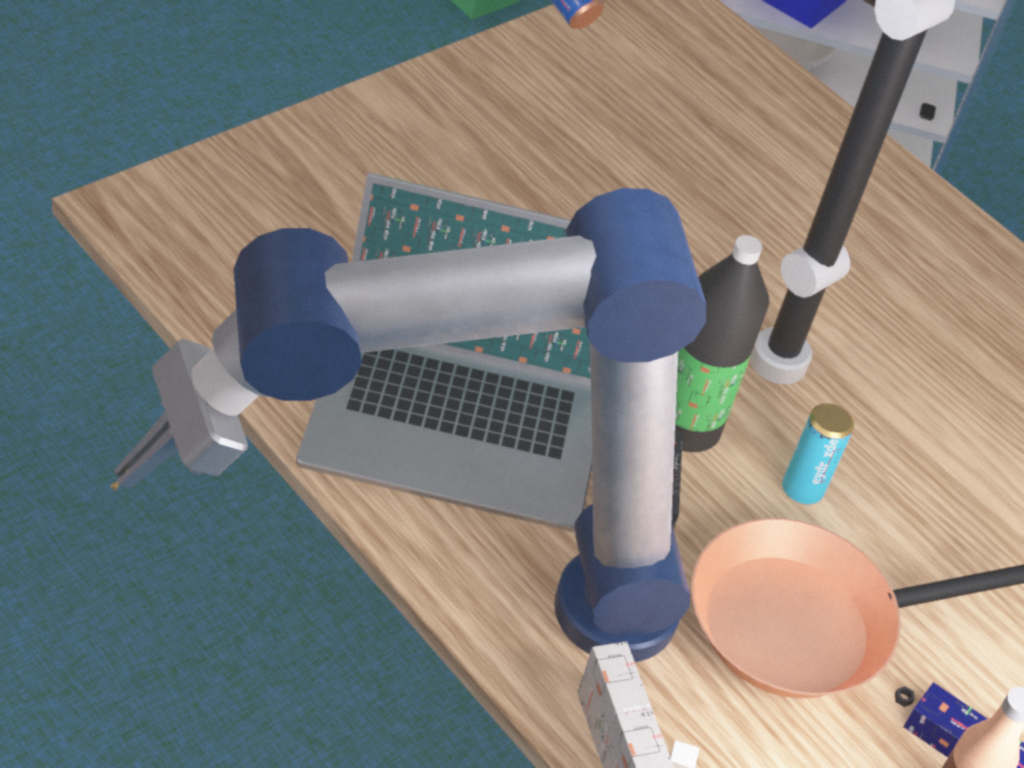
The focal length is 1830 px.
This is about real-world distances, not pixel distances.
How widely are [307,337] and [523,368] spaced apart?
27.55 inches

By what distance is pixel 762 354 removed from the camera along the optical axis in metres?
2.32

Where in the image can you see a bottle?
(720,345)

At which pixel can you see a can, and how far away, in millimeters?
(817, 453), 2133 millimeters

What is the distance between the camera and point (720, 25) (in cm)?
283.0

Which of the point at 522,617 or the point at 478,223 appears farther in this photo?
the point at 478,223

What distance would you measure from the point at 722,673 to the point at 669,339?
0.54 meters

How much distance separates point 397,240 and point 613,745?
678mm

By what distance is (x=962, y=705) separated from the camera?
2.00 m

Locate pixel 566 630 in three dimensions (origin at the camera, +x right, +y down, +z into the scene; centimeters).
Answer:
(6.0, 27.2, 201.7)

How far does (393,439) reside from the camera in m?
2.16

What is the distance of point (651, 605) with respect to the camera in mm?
1951

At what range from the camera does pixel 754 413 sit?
2294mm

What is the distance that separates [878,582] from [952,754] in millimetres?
276

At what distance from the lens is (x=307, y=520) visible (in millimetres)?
3009

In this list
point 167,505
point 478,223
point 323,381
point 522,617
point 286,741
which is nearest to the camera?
point 323,381

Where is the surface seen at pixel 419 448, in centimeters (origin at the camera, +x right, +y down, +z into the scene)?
(-10.9, 7.6, 215.8)

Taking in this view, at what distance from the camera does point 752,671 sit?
2.03 m

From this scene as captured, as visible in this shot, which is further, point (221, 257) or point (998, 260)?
point (998, 260)
